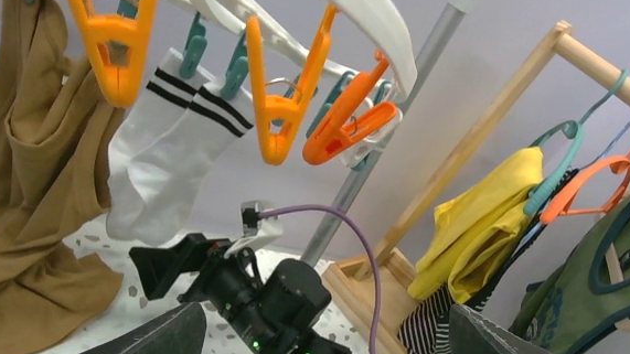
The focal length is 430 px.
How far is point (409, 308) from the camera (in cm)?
93.1
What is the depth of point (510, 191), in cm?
60.5
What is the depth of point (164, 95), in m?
0.45
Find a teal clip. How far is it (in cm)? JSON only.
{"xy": [195, 43], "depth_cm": 41.2}
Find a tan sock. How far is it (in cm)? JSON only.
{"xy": [49, 142], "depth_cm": 44.1}
